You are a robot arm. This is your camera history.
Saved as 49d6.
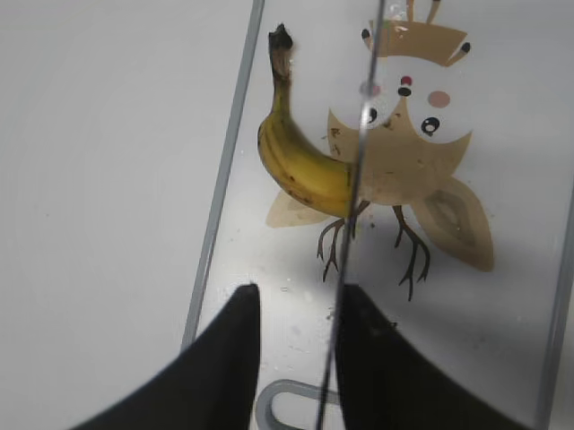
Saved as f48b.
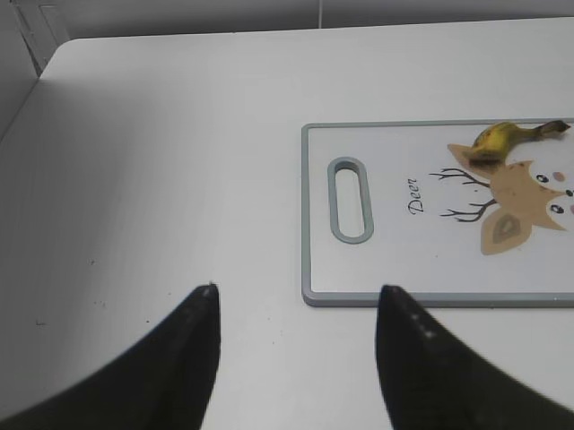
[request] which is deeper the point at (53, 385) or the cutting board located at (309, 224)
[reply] the cutting board located at (309, 224)
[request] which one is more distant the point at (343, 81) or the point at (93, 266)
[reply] the point at (343, 81)
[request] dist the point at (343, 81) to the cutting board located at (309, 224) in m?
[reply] 0.239 m
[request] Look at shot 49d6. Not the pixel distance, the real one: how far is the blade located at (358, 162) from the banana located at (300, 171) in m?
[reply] 0.045 m
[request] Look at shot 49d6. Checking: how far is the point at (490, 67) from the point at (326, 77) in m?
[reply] 0.101 m
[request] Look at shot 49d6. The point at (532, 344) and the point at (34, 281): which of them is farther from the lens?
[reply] the point at (34, 281)
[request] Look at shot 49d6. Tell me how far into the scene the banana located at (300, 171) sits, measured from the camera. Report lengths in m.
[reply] 0.257 m
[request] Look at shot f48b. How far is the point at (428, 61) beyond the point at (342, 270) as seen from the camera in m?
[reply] 0.207 m
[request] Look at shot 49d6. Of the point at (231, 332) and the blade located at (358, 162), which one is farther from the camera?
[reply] the blade located at (358, 162)
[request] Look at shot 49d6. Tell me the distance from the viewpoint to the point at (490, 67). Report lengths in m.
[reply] 0.276 m
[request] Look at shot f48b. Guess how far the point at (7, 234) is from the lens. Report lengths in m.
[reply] 0.433 m
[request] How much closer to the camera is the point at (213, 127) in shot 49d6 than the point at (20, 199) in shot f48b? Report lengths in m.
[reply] 0.163 m
